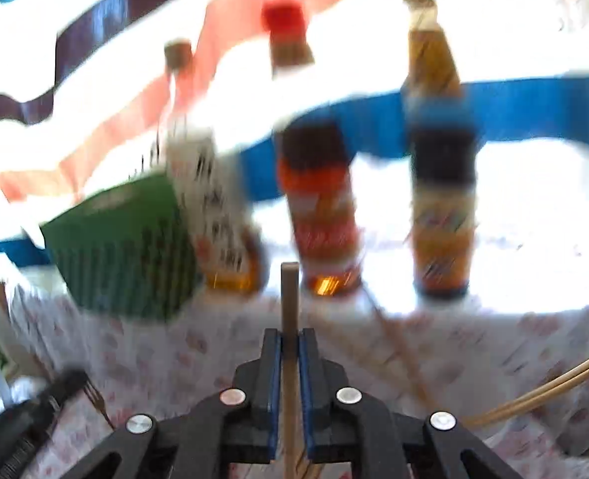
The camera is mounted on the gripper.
Please tell me the depth of the point at (94, 216) as seen from the camera. Report lengths in centimeters.
Around 23.3 centimetres.
Need depth of the point at (124, 395) from the camera. Report lengths in centimeters.
Around 35.7 centimetres.
Of the point at (126, 75) and the point at (252, 43), which sits deeper in the scene?
The point at (126, 75).
distance from camera to the point at (338, 309)? Report lengths in centimeters.
Around 25.2 centimetres.
From the camera, how far is the point at (347, 299)? Report lengths in centimeters.
Around 26.2 centimetres.
depth of the point at (77, 81)
Report lengths in centimeters.
Around 24.8 centimetres.
